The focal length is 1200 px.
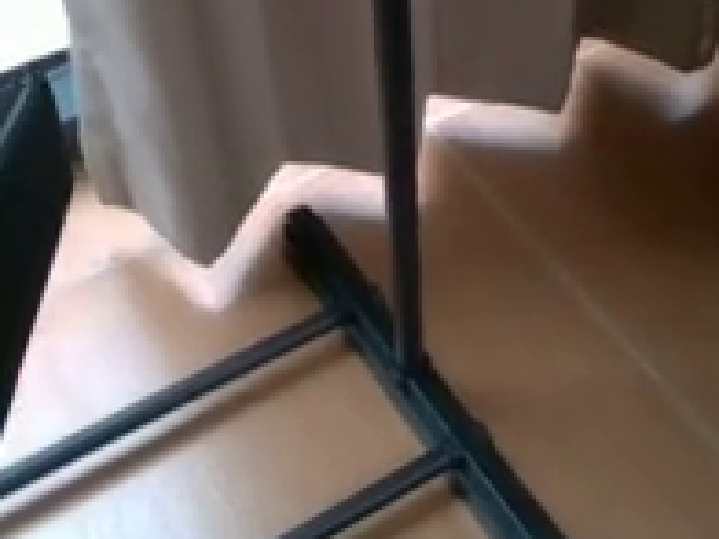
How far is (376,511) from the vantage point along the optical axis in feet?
2.936

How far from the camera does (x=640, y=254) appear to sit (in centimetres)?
104.7

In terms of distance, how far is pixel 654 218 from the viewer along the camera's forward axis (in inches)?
42.13

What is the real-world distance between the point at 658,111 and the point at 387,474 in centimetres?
47.6

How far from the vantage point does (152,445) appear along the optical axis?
94.7 centimetres

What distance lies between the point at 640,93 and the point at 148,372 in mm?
546

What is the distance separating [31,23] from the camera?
3.817ft

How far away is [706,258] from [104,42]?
537mm

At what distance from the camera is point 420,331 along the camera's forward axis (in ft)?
3.006

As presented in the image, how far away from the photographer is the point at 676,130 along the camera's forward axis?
113.9 centimetres

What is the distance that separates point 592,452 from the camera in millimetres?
924

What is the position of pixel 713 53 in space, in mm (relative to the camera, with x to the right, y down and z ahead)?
(337, -208, 1122)

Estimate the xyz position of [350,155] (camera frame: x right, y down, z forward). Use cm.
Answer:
(-0.9, -10.2, 106.5)

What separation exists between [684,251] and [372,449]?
0.333 m

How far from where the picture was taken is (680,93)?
117.2 cm

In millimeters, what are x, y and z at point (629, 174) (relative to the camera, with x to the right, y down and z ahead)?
(250, -90, 1108)
